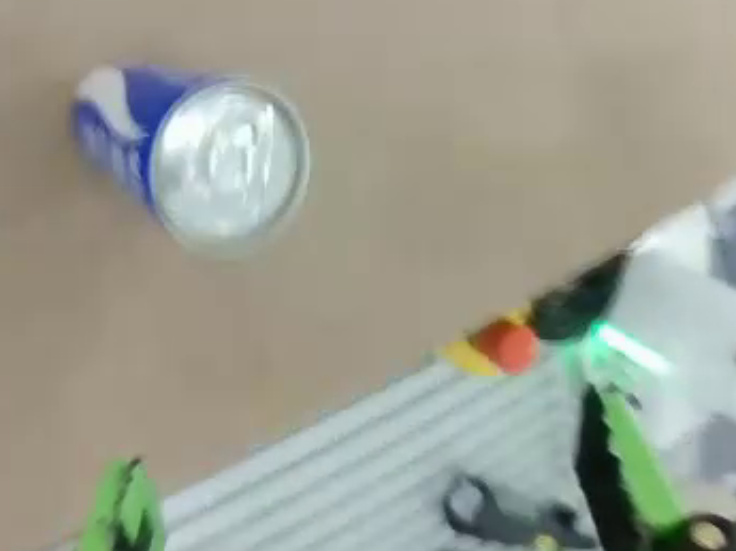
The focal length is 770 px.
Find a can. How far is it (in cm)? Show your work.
Pixel: (205, 148)
Endpoints: (176, 236), (200, 75)
Apparent size = √((200 - 176)² + (236 - 75)²) = 163 px
Actual size ≈ 4.9 cm
Depth = focal length × actual size / apparent size = 770 × 4.9 / 163 = 23.1 cm
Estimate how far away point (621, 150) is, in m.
0.51
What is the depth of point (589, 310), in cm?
69.1
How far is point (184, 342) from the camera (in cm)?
38.5
